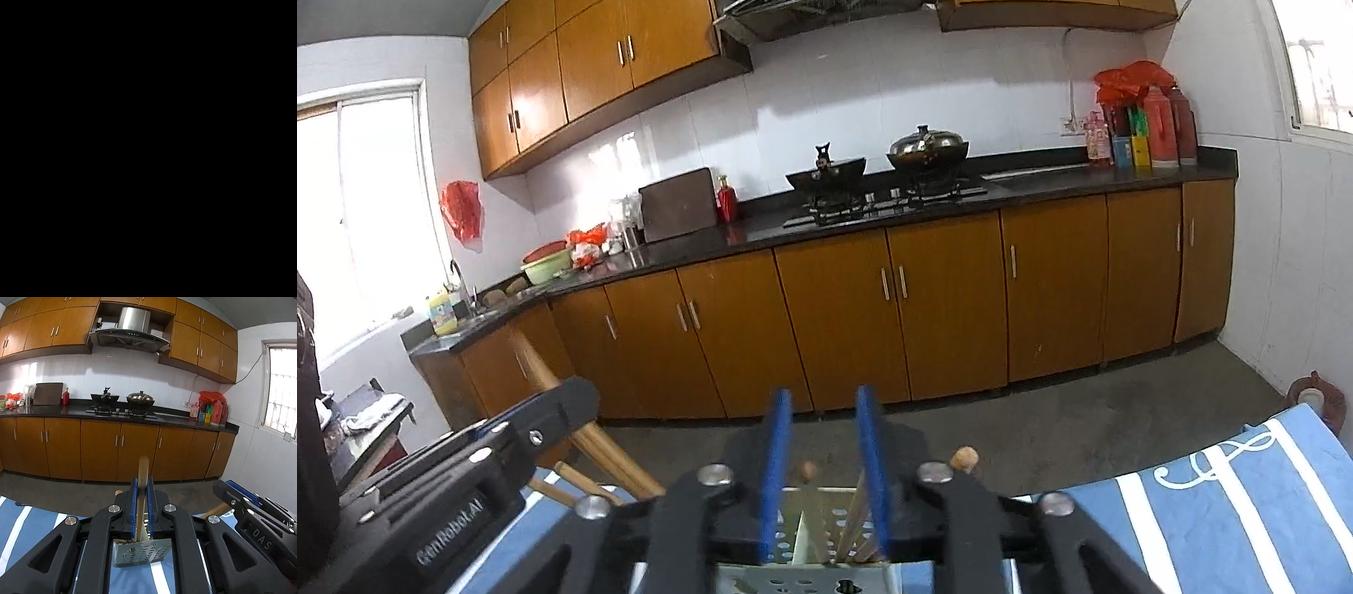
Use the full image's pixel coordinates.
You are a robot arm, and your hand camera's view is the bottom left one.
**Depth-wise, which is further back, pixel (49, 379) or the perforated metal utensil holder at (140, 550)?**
Pixel (49, 379).

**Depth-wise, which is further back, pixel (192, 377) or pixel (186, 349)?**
Pixel (192, 377).

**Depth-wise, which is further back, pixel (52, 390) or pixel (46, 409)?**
Pixel (52, 390).

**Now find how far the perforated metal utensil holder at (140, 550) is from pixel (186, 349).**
About 179cm.

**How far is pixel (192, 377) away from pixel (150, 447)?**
About 126cm.

